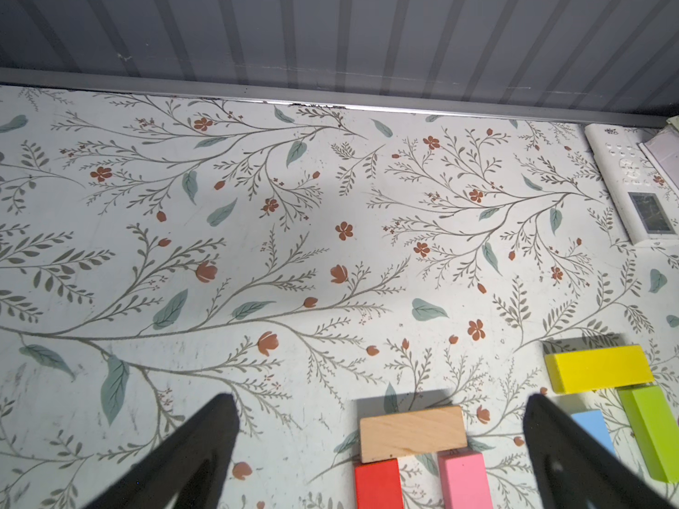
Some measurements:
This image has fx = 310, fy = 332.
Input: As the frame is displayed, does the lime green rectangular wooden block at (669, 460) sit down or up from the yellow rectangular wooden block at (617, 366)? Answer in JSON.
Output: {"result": "down"}
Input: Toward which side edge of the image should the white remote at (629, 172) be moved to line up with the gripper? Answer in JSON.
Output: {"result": "left"}
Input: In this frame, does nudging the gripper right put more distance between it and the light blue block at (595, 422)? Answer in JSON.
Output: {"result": false}
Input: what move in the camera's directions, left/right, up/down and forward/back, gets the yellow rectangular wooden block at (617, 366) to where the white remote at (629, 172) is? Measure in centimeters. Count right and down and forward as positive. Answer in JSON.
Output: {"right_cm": 9.2, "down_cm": -17.2, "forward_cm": 10.1}
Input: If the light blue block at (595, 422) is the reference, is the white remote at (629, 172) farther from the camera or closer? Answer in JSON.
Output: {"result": "farther"}
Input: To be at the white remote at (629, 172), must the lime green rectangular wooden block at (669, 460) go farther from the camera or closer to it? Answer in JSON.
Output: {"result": "farther"}
